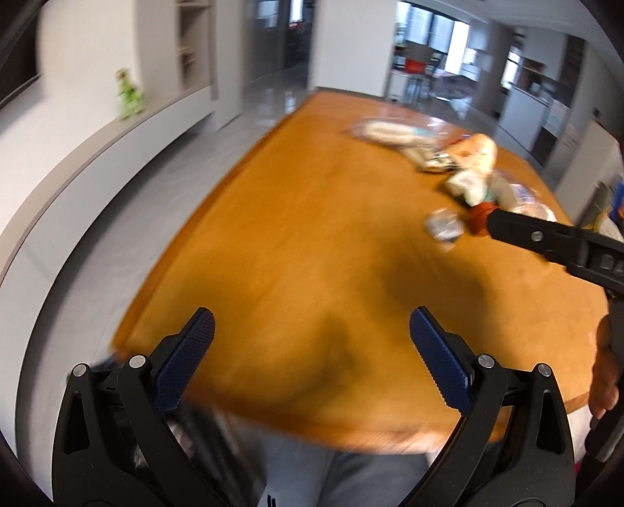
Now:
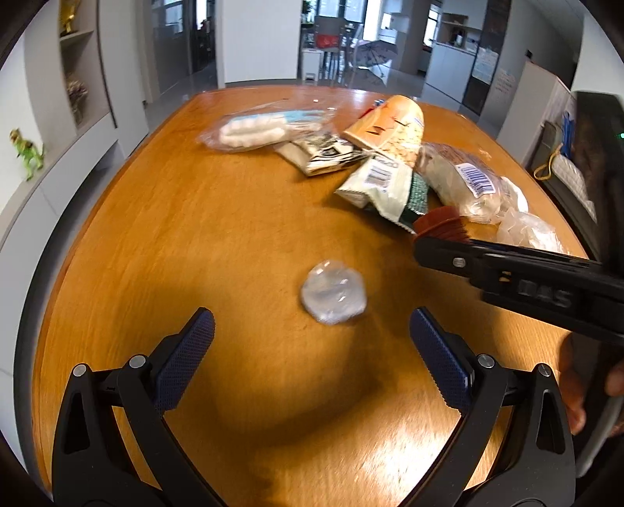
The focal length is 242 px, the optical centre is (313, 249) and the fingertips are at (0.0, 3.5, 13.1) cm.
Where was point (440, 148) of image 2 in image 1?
[503, 174]
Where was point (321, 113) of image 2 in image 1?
[434, 134]
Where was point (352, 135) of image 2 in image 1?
[450, 153]
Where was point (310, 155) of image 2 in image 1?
[426, 158]
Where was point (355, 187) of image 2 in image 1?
[457, 182]
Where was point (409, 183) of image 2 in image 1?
[483, 188]
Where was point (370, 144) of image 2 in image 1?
[461, 161]
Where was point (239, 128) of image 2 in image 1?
[381, 128]
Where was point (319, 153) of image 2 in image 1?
[432, 158]
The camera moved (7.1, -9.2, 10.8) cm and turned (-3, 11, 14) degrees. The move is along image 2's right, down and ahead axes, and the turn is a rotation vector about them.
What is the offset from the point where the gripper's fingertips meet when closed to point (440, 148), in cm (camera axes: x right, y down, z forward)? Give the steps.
Match in image 1: (503, 174)
Lens distortion: too large to triangulate
Depth by eye ≈ 20.5 cm
Right of the camera ≈ 12.9 cm
Down from the camera ≈ -10.3 cm
Offset = (right, down, depth) - fingertips = (12.9, -10.3, 20.5) - (0.0, 3.5, 13.1) = (12.9, -13.8, 7.4) cm
Would the fingertips close on that exact spot? no
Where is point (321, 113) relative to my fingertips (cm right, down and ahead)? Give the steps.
Match in image 1: (434, 134)
Lens distortion: too large to triangulate
Depth by eye ≈ 22.8 cm
Right of the camera ≈ 0.8 cm
Down from the camera ≈ -14.5 cm
Offset = (right, down, depth) - fingertips = (0.8, -14.5, 22.8) - (0.0, 3.5, 13.1) = (0.8, -18.0, 9.7) cm
Would the fingertips close on that exact spot? no
